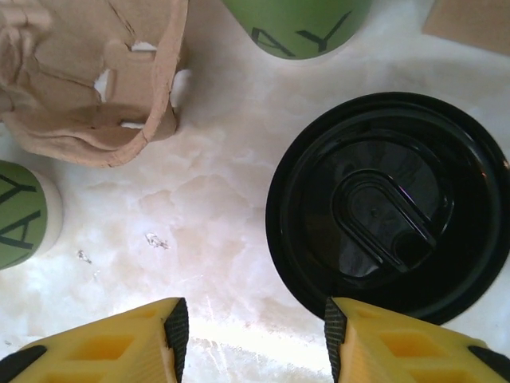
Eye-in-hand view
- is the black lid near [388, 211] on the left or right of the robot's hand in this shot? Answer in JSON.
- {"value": "right"}
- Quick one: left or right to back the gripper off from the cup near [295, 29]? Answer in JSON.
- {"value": "left"}
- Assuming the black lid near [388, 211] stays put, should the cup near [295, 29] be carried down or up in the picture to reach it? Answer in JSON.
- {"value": "down"}
